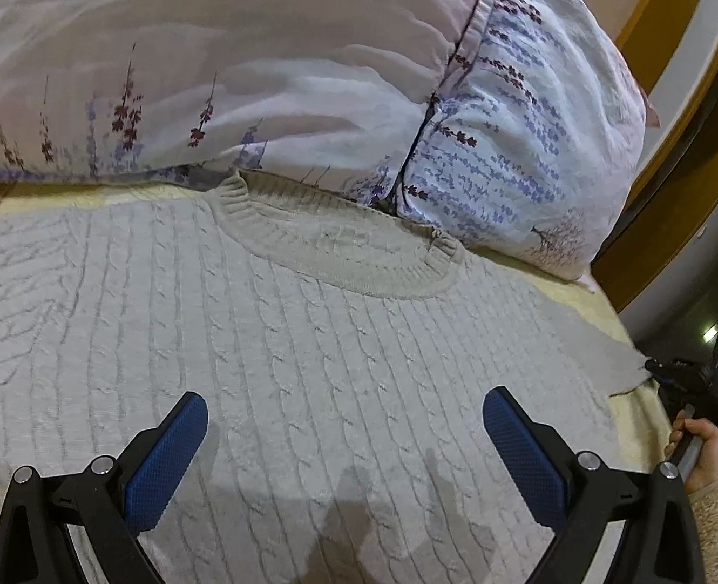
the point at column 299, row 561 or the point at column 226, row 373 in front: point at column 299, row 561
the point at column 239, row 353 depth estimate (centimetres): 15.6
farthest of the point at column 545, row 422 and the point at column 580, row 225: point at column 580, row 225
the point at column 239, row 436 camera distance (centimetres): 12.8
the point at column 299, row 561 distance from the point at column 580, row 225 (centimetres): 44.1
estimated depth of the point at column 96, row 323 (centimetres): 12.3
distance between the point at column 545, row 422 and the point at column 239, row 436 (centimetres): 22.6
